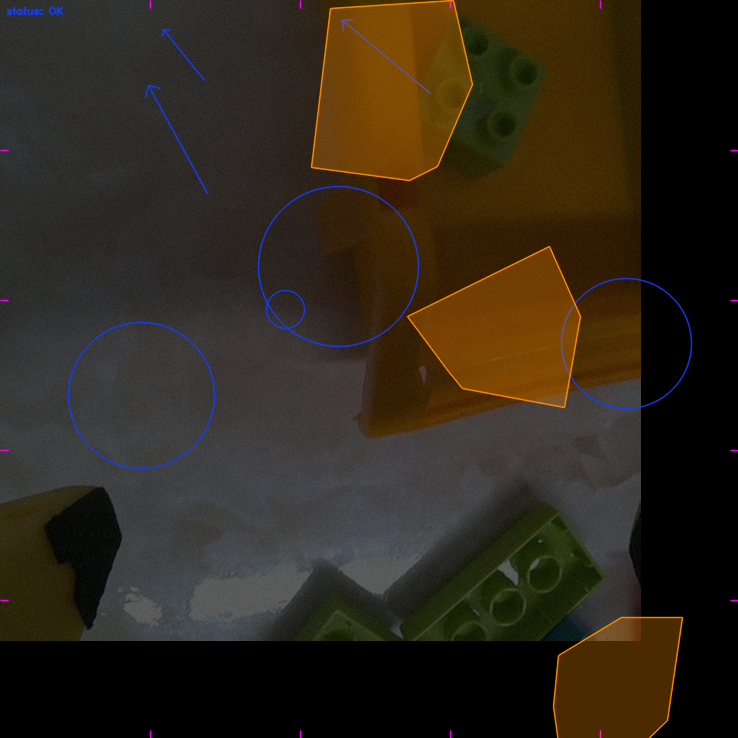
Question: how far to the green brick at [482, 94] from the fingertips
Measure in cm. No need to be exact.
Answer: The gap is 12 cm.

